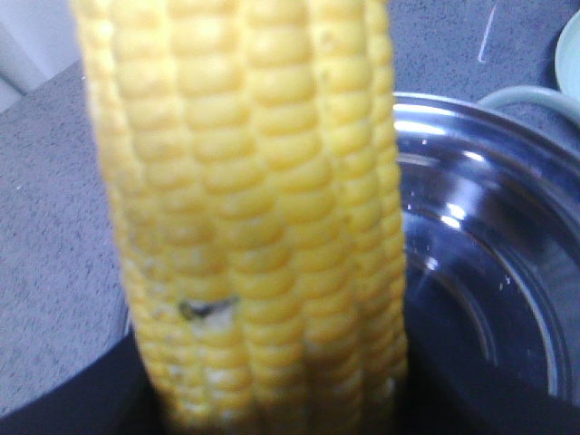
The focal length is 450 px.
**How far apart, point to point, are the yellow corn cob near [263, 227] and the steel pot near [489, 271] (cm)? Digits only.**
20.2

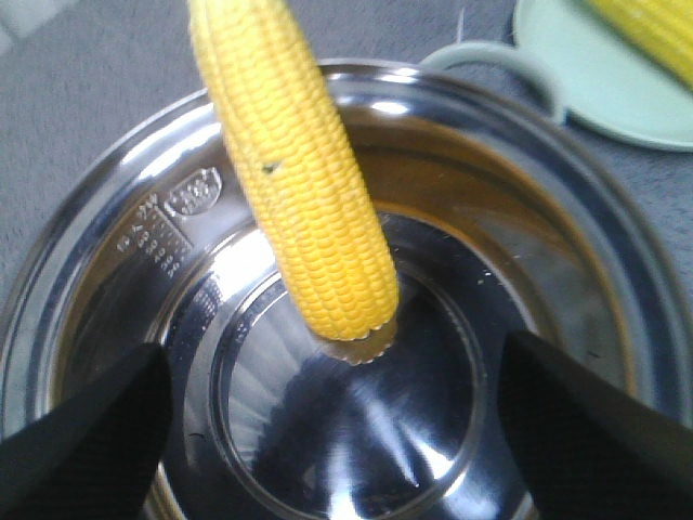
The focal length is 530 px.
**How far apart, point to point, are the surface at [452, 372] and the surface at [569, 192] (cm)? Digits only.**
10.7

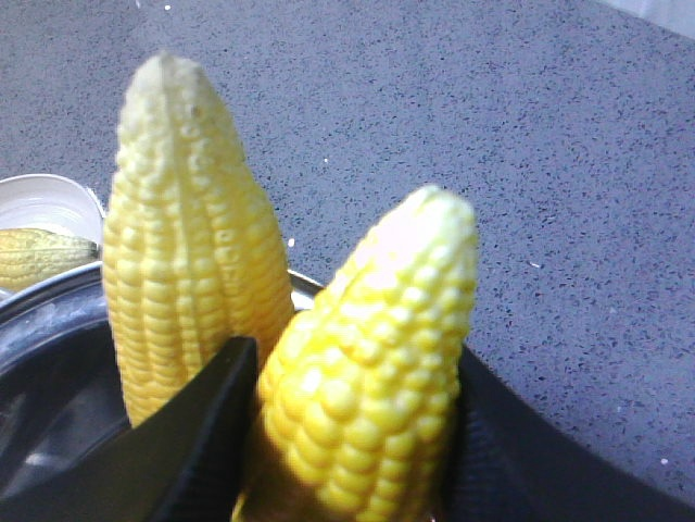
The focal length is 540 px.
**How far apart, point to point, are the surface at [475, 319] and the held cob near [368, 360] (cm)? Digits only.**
22.6

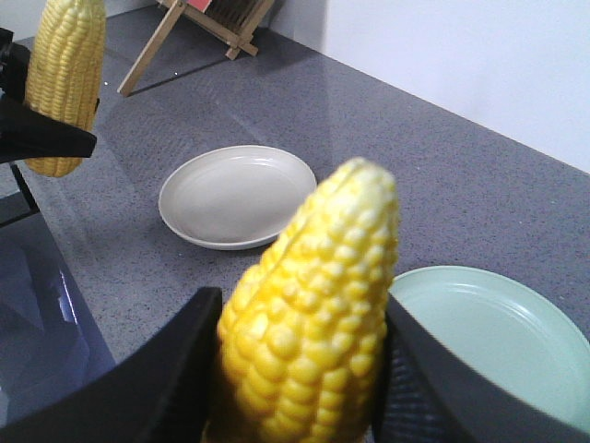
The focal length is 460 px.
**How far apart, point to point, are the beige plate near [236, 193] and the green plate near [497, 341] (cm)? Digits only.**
36.4

